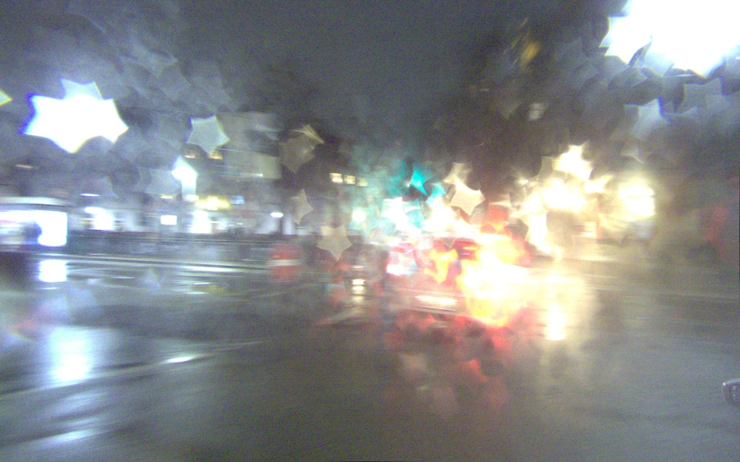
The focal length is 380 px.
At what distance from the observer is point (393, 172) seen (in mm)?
13504

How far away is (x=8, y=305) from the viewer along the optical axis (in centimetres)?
660

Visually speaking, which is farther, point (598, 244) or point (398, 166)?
point (598, 244)

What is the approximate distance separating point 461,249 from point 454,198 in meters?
26.9

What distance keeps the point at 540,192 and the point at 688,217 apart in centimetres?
884

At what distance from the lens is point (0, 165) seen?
41153 millimetres

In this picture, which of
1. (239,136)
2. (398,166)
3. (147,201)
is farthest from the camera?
(147,201)

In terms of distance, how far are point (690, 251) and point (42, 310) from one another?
82.5 feet

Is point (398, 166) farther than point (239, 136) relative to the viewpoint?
Yes

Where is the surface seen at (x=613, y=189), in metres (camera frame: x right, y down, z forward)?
(14.39, -2.55, 22.68)

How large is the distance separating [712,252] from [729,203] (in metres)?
5.15

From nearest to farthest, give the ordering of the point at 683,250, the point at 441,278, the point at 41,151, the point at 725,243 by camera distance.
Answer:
the point at 441,278, the point at 725,243, the point at 683,250, the point at 41,151

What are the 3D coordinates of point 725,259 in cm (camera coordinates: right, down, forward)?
(1675, 119, 1805)

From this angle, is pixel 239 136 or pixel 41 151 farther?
pixel 41 151

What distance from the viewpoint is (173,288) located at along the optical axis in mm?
9336

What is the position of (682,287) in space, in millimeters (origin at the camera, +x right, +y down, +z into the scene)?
(8805, 1481, 10800)

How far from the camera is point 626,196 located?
22839 millimetres

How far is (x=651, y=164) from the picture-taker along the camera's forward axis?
22.1 meters

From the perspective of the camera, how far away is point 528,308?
24.5 feet

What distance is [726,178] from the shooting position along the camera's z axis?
69.2 feet

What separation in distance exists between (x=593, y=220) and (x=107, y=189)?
56010 millimetres

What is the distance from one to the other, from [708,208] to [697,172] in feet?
6.81

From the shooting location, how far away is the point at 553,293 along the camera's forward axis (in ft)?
30.6
